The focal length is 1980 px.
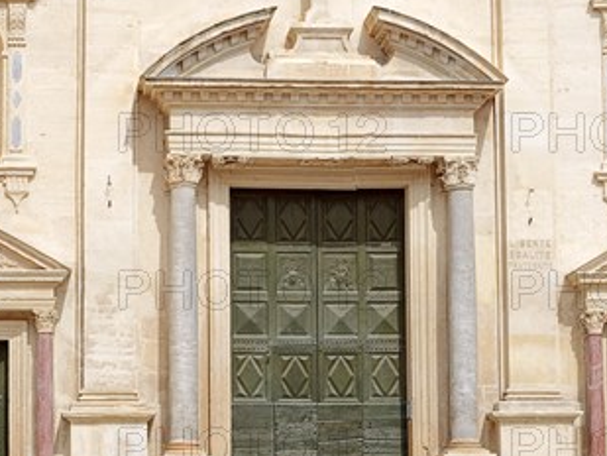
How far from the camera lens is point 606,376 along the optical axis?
21.9m

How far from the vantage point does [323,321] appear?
21917 millimetres

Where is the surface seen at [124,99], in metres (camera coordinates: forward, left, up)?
(21.51, 1.95, 1.40)

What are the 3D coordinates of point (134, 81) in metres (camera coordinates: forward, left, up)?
(21.52, 1.84, 1.59)

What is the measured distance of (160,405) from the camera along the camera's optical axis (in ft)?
70.2

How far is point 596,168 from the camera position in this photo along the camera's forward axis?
22.2 metres

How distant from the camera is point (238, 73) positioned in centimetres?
2149

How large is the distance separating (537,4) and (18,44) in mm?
5773

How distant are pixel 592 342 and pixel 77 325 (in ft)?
18.4

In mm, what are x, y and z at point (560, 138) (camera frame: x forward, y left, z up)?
(22146, -2885, 1002)

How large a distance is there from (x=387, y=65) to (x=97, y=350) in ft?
14.6

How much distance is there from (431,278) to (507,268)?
0.85 meters

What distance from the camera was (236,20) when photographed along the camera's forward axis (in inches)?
842

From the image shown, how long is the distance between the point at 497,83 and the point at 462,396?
3.41 m

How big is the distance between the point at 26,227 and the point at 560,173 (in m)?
5.95

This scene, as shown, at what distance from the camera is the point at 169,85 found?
69.0 ft

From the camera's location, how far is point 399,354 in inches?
867

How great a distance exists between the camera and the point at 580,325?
2188 cm
